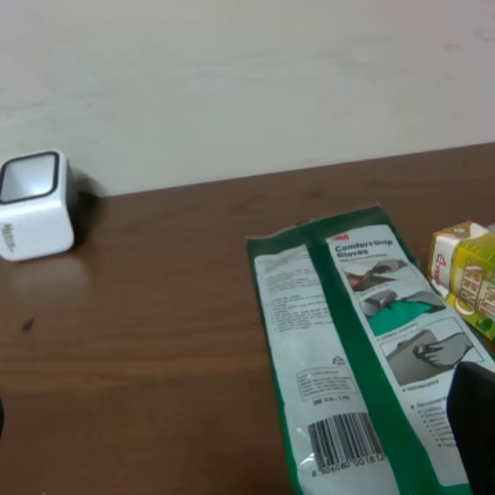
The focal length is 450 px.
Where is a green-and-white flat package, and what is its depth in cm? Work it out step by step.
Location: (358, 344)
Edge pixels: (274, 377), (479, 339)
Apparent size = sqrt((479 - 274)**2 + (377 - 339)**2) = 208 px
Physical size ~ 13.0 cm
Depth = focal length * physical size / apparent size = 450 * 13.0 / 208 = 28.1 cm
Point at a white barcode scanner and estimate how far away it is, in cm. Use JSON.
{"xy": [30, 204], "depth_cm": 48.0}
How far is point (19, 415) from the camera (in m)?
0.318
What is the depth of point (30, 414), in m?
0.318
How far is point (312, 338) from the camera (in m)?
0.320
